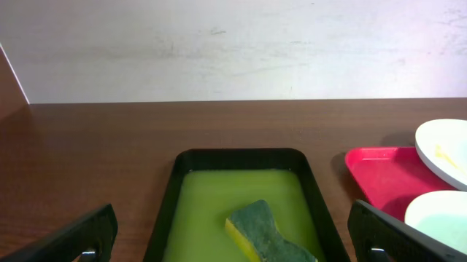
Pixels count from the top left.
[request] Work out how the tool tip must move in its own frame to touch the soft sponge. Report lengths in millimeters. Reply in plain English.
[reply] 18 mm right, 132 mm down and 115 mm forward in the hand's frame.
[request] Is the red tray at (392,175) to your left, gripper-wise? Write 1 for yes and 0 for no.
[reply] 0
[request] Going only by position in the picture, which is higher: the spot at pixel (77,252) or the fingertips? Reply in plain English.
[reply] The fingertips are higher in the picture.
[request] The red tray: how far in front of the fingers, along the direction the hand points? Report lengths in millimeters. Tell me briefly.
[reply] Around 227 mm forward.
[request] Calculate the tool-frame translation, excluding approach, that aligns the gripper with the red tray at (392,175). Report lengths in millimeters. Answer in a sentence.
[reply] The alignment correction needed for the red tray at (392,175) in the gripper's frame is 246 mm right and 150 mm down.
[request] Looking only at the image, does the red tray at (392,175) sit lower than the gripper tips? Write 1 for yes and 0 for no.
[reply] 0.
